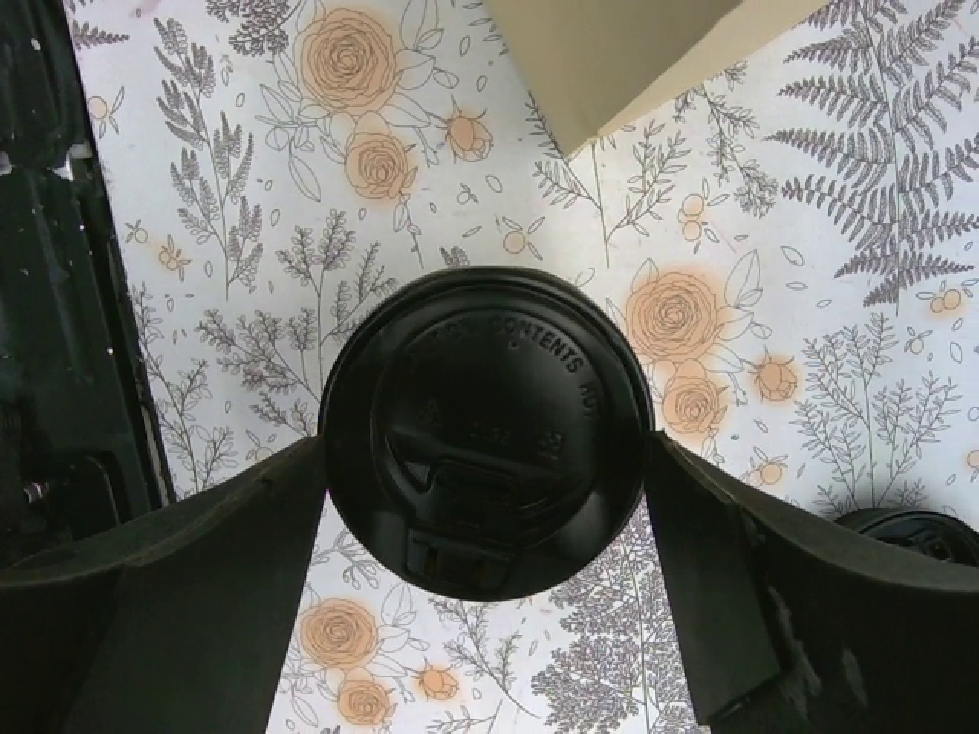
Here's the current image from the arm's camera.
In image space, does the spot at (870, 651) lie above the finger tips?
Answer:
No.
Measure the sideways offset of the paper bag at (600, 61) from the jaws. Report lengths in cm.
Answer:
2.9 cm to the right.
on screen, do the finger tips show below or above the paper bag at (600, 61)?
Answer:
Below.
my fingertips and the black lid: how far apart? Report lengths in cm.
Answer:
~1.0 cm.
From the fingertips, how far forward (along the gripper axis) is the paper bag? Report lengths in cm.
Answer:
~7.5 cm.
